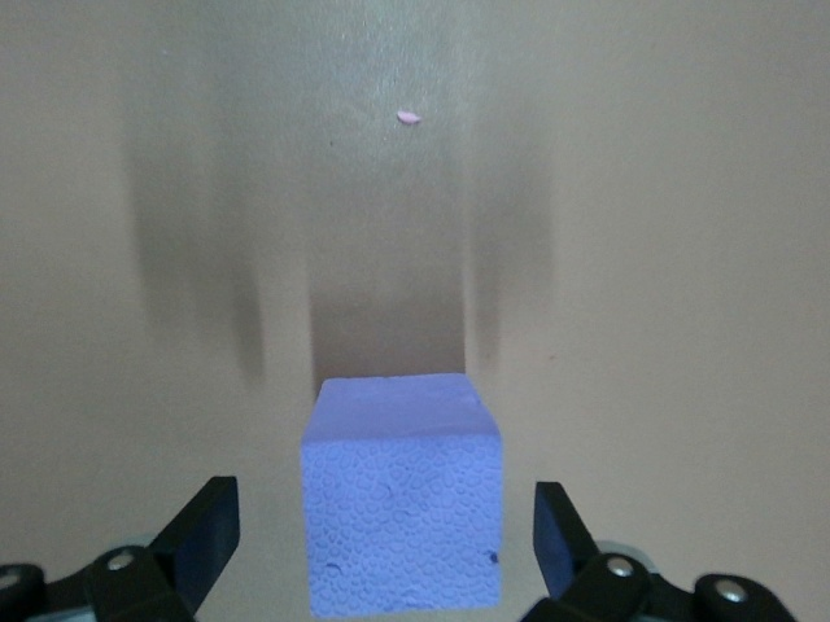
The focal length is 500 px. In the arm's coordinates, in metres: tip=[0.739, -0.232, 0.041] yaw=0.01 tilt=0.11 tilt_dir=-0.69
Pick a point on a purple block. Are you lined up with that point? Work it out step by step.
Purple block: at (402, 452)
Spot straight below the gripper: (387, 506)
Error right in the picture: about 0.004 m
Error up in the picture: about 0.025 m
Picture right, in the arm's axes = (cos(yaw), sin(yaw)) = (cos(0.01), sin(0.01)) = (1.000, 0.010)
Picture up, in the arm's axes = (-sin(yaw), cos(yaw)) = (-0.010, 1.000)
Move = error right * picture right + error up * picture up = 0.004 * (1.000, 0.010) + 0.025 * (-0.010, 1.000) = (0.004, 0.025) m
Goal = tip + move = (0.739, -0.232) + (0.004, 0.025) = (0.743, -0.207) m
Distance to move = sqrt(0.004^2 + 0.025^2) = 0.025 m
Lined up (within 0.02 m)? 0.025 >= 0.02, so no
